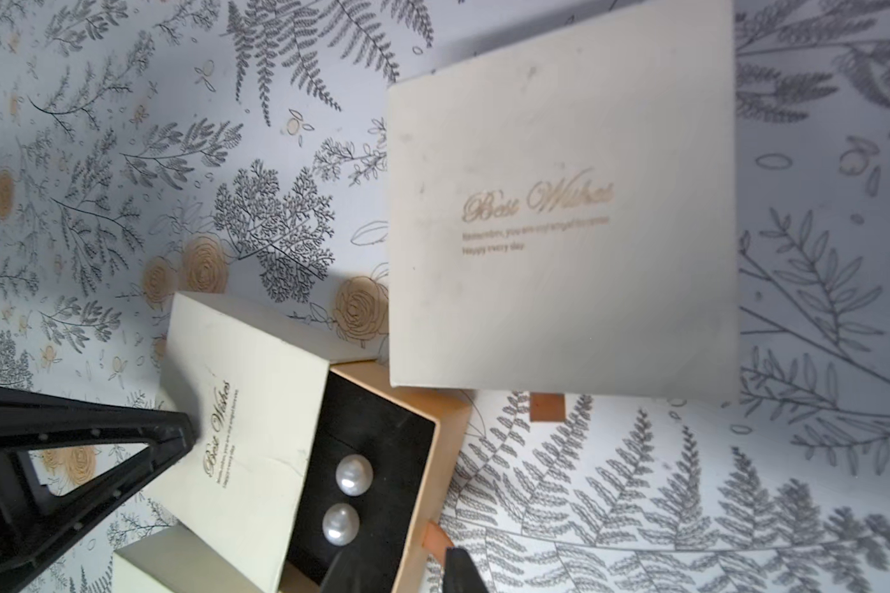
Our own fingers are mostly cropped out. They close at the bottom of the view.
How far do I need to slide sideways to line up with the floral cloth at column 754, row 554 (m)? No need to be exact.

Right 0.10 m

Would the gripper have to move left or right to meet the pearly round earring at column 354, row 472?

Left

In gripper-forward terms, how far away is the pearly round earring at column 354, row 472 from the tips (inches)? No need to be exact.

2 in

